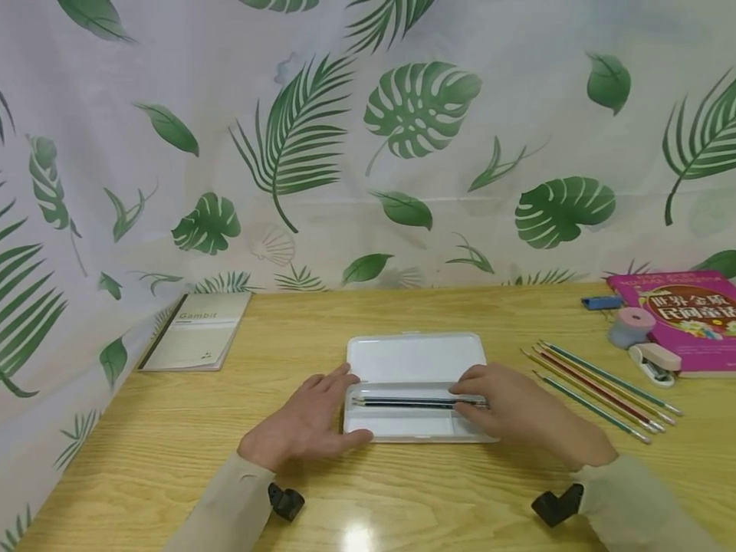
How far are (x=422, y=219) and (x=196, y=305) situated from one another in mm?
478

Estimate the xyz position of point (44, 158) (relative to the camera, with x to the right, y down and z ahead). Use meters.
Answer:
(-0.401, -0.161, 0.465)

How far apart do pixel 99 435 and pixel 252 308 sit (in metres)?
0.321

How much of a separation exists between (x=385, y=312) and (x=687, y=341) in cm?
44.3

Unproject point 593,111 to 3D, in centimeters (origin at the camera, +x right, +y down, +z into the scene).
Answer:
(28.4, -23.0, 52.2)

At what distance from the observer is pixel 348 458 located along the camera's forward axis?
495 millimetres

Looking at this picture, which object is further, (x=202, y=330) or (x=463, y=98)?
(x=202, y=330)

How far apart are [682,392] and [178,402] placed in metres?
0.694

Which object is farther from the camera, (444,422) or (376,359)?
(376,359)

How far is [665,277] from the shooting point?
711 millimetres

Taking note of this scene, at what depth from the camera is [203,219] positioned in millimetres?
663

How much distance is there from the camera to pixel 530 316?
26.76 inches

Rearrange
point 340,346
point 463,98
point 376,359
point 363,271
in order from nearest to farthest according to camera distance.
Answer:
point 463,98
point 376,359
point 340,346
point 363,271

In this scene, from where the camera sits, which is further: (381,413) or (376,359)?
(376,359)

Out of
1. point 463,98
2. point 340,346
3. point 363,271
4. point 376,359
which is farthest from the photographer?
point 363,271

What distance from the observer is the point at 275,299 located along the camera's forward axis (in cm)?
76.9

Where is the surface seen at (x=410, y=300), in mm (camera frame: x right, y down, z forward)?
(77, 50, 743)

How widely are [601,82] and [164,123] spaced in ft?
1.792

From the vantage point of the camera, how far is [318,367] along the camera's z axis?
2.047ft

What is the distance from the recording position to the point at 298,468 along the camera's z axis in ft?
1.616

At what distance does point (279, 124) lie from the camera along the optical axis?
0.539 meters

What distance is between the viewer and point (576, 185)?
0.600m

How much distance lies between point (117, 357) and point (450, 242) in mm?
579
